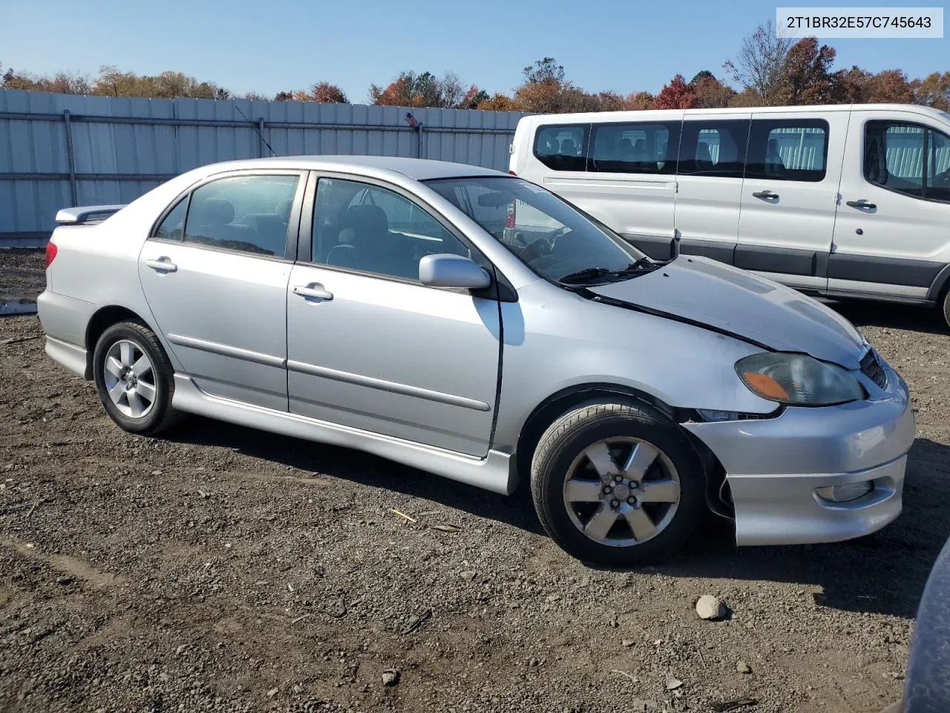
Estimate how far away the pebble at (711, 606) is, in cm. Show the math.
Opposite edges: (695, 608), (726, 608)
Real size: about 12.0 cm
Size in pixels = 726 - 695 = 31 px
Focal length: about 840 px
Distance from the camera = focal length * real size / size in pixels = 840 * 12.0 / 31 = 325.2 cm
